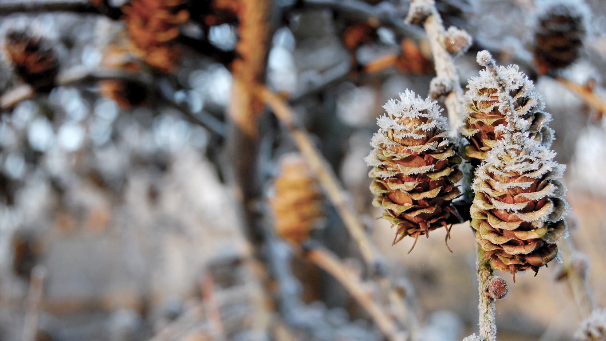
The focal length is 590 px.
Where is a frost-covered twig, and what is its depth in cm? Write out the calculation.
Position in the image: (339, 202)
Edge pixels: (259, 85), (414, 331)
Size in the image = √((414 − 259)² + (331 − 85)²) = 291 px
Real size ≈ 8.5 cm
Depth = focal length × real size / size in the image = 590 × 8.5 / 291 = 17.2 cm
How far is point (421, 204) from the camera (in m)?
0.104
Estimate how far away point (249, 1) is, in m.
0.190
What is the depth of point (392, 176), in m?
0.106
